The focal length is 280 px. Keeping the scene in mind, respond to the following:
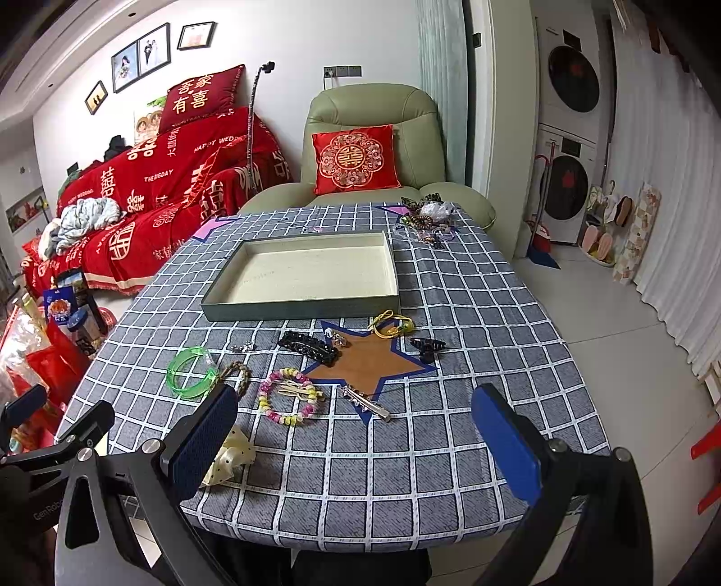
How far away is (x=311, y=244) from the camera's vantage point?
53.4 centimetres

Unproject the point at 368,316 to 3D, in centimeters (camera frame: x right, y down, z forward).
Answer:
(2.2, 1.1, 37.9)

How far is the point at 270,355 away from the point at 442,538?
28.1 centimetres

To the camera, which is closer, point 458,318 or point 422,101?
point 458,318

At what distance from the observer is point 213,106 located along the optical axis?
1.302 meters

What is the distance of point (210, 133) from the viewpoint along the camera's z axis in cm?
138.7

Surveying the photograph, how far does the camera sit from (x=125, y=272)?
125.9 cm

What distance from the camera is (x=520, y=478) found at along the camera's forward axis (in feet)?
0.199

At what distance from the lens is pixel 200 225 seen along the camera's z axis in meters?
1.152

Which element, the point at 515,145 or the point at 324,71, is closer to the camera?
the point at 515,145

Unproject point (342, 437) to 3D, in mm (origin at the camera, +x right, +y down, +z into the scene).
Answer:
(-10, 126, 249)

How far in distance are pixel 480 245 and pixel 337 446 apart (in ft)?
1.589

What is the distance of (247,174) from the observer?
1.149 m

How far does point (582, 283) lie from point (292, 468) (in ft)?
6.368

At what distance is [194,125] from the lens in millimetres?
1354

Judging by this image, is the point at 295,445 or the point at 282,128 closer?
the point at 295,445

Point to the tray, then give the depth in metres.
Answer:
[298,311], 0.375 metres

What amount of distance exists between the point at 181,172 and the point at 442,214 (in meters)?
1.782
